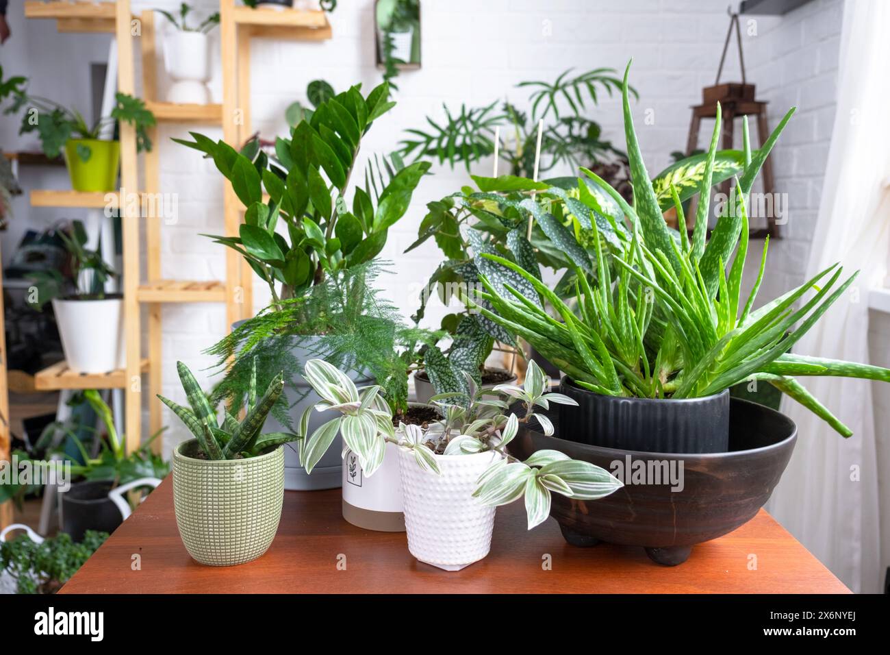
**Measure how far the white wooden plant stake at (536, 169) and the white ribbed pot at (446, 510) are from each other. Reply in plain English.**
Going straight from the white wooden plant stake at (536, 169) to the white ribbed pot at (446, 510) covers 46.1 cm.

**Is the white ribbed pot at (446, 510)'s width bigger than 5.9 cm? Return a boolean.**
true

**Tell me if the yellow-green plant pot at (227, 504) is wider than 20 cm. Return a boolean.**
false

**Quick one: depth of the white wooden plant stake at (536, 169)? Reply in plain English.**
The distance between the lens and the white wooden plant stake at (536, 169) is 131.5 cm.

